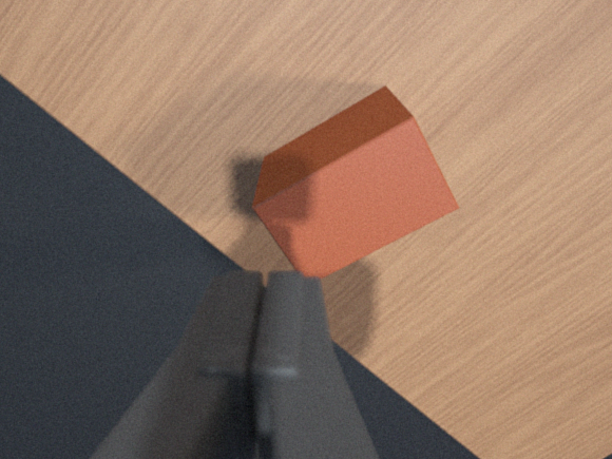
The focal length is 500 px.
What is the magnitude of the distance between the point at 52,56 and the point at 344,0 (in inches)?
6.09

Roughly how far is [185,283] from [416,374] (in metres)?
0.819

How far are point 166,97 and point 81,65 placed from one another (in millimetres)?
46

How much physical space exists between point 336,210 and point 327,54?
95 mm

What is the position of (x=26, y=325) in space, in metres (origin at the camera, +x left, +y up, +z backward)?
(0.641, -0.221, -1.142)

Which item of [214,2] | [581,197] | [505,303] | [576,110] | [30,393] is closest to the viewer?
[214,2]

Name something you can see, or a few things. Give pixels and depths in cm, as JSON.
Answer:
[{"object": "box", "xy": [350, 186], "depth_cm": 21.2}]

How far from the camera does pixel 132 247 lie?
105.7 cm

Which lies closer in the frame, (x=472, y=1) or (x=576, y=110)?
(x=472, y=1)

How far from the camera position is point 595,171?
11.40 inches

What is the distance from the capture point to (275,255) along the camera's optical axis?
312 mm

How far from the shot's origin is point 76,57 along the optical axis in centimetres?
26.1

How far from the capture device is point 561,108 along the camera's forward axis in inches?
10.77

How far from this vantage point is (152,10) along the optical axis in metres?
0.251

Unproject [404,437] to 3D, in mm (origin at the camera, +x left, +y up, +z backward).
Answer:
(-259, -546, -1303)

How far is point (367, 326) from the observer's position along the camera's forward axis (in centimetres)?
33.6

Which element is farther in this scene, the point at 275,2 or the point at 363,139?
the point at 275,2

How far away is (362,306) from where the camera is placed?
0.329 m
